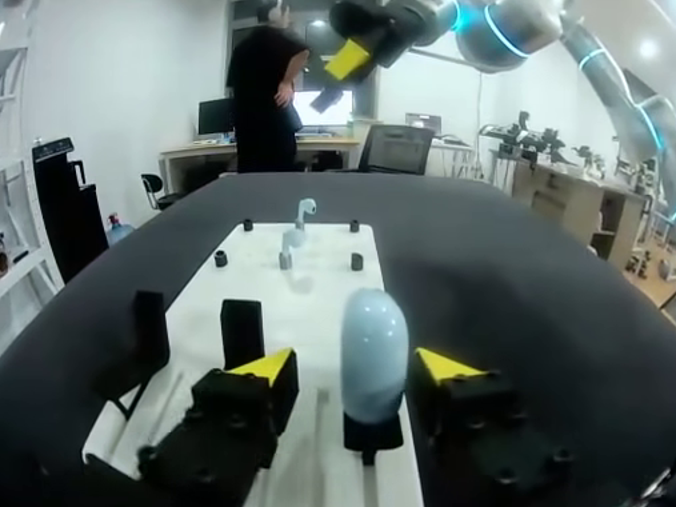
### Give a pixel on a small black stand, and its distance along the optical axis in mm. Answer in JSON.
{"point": [374, 434], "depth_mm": 83}

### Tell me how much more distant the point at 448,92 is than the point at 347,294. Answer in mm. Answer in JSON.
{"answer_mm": 2096}

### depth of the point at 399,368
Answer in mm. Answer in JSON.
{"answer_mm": 87}

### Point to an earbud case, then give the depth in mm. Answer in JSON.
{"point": [374, 348], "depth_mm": 86}

